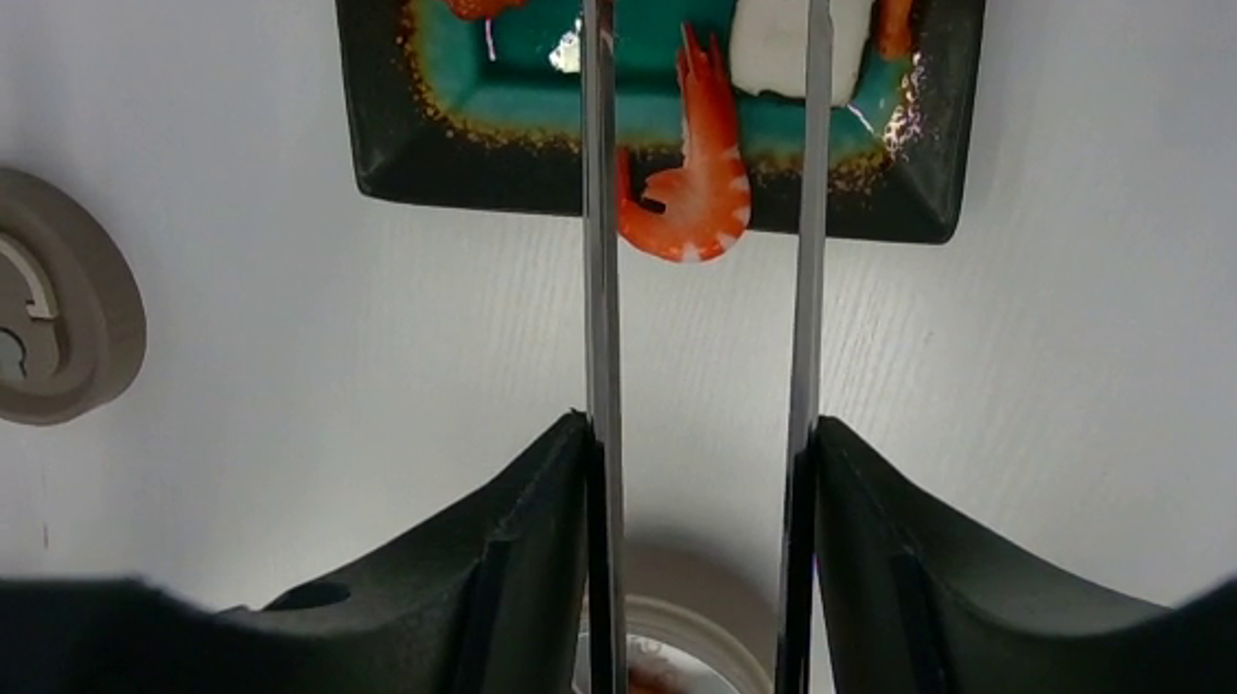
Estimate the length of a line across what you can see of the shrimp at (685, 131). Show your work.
True span ≈ 7.4 cm
Endpoints: (685, 25), (685, 259)
Span in pixels = 259 − 25 = 234 px
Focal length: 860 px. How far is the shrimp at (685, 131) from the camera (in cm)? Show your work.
Depth = focal length × true span ÷ span in pixels = 860 × 7.4 ÷ 234 = 27.2 cm
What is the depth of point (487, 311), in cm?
34.2
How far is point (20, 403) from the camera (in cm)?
39.1
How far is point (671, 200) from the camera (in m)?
0.277
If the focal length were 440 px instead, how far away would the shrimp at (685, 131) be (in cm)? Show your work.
Depth = focal length × true span ÷ span in pixels = 440 × 7.4 ÷ 234 = 13.9 cm
